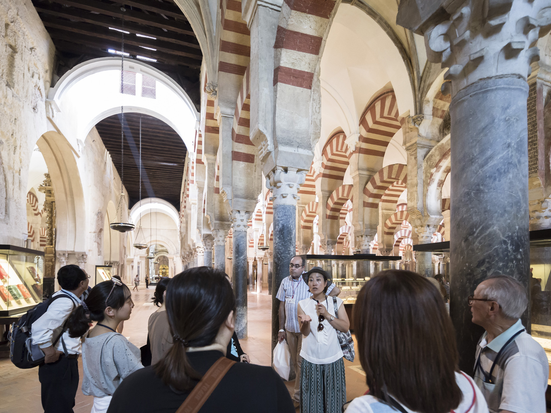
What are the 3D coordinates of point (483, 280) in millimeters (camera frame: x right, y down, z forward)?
(870, 310, 1546)

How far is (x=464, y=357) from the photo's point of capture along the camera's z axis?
1.76 m

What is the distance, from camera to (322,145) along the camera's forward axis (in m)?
11.3

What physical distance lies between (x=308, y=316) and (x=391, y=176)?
843 centimetres

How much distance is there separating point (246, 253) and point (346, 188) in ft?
19.3

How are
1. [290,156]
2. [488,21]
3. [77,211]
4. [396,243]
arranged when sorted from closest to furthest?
[488,21]
[290,156]
[77,211]
[396,243]

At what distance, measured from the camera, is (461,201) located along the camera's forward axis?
1841 mm

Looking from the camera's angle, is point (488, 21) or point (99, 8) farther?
point (99, 8)

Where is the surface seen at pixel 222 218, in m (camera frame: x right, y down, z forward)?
(-1.14, 0.26, 8.01)

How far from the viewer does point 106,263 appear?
1705 centimetres

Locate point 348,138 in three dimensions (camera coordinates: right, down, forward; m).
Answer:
(1.88, -1.75, 9.58)

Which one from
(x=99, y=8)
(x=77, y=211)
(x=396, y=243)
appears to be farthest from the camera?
(x=396, y=243)

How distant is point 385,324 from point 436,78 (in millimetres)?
6878

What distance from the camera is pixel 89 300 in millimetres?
1714

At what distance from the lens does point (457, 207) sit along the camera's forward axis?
1.88m

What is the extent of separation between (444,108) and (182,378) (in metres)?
7.49

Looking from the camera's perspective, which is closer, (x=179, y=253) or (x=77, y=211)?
(x=77, y=211)

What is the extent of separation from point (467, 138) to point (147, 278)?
22.2 m

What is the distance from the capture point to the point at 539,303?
8.07 ft

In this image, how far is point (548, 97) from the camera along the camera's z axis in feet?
16.2

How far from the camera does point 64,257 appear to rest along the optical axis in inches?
445

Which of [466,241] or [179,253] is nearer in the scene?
[466,241]

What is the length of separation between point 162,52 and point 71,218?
5.83m
